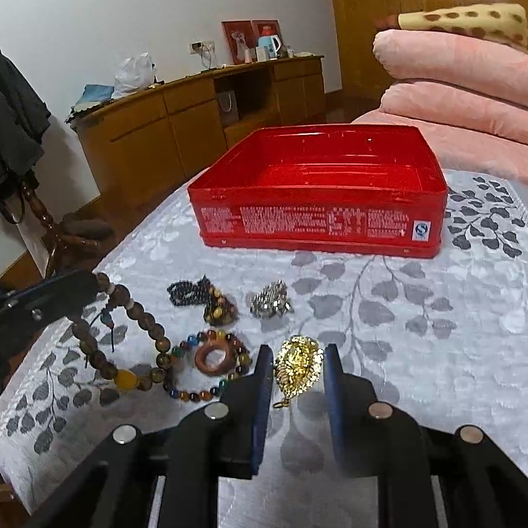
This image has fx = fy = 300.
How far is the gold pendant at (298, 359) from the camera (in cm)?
12.6
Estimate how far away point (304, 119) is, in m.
2.379
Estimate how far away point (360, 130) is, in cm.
39.6
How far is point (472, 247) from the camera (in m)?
0.265
